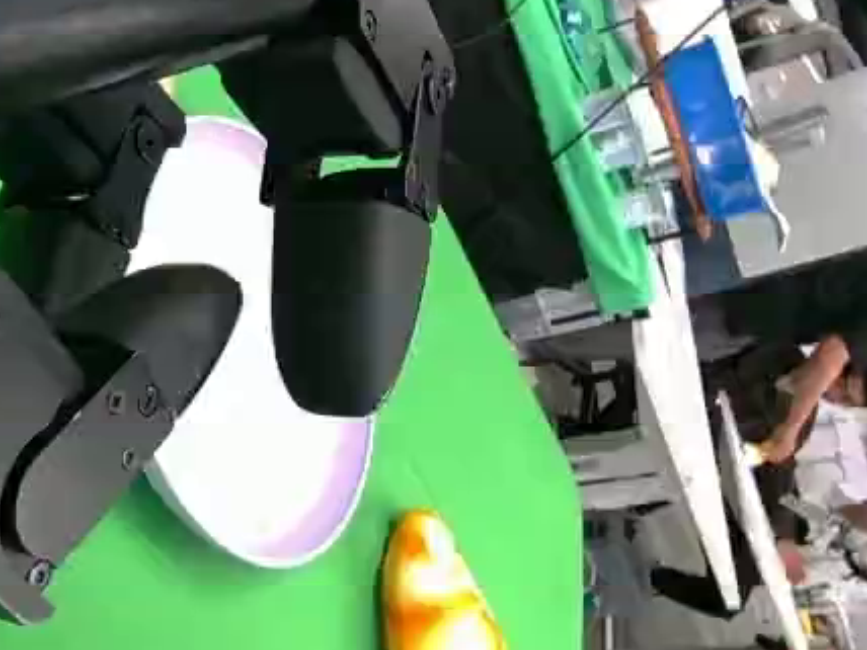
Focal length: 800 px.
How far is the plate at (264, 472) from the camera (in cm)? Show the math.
Real size ≈ 19.0 cm
Edge pixels: (237, 125), (268, 565)
Size in pixels = √((268 - 237)² + (565 - 125)²) = 441 px
Distance from the camera = focal length · real size / size in pixels = 800 · 19.0 / 441 = 34.5 cm
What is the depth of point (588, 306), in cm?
112.6
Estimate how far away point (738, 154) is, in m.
1.018
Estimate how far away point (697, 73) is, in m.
1.004
